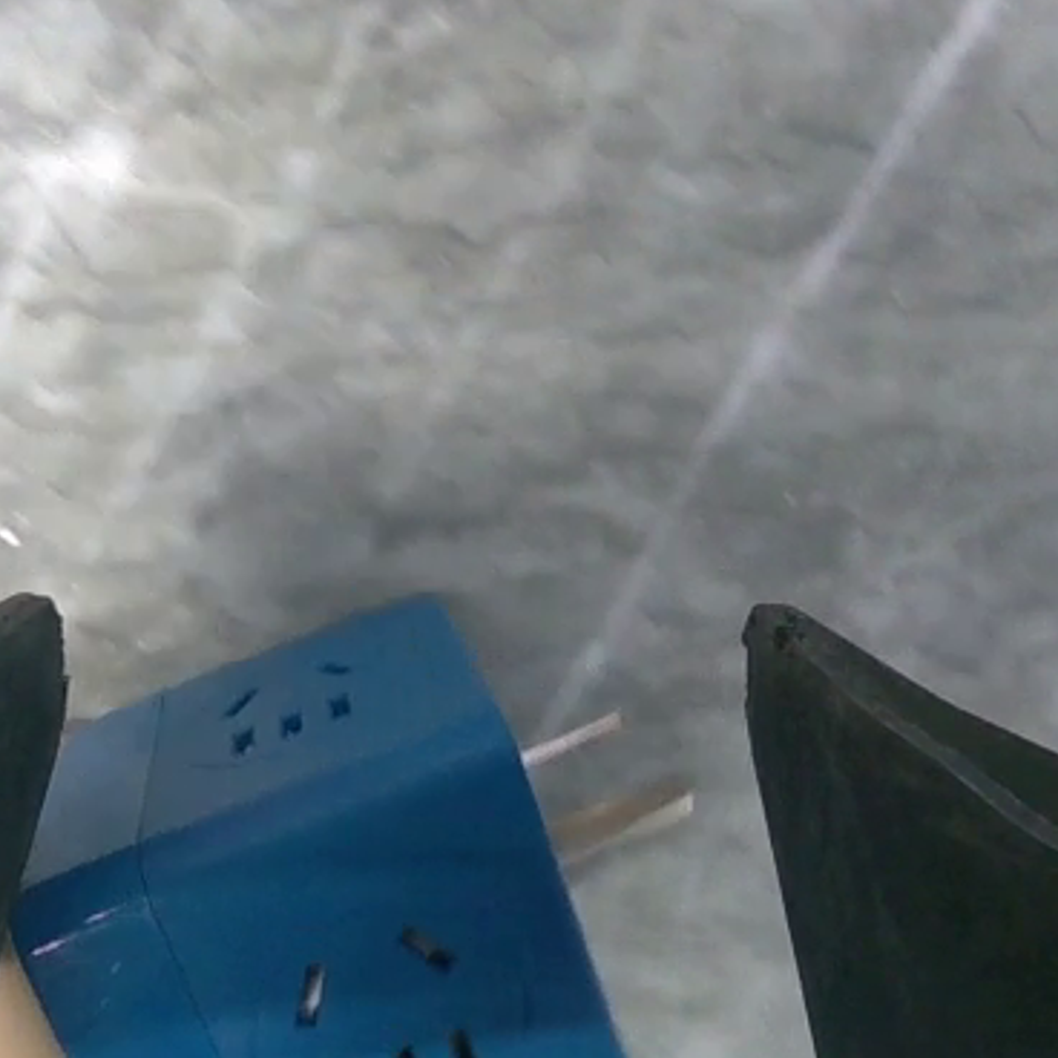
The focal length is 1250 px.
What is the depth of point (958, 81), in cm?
18.0
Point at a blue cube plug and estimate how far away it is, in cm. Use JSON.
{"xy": [294, 921], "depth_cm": 13.6}
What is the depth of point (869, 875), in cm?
10.5
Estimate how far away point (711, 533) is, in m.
0.193
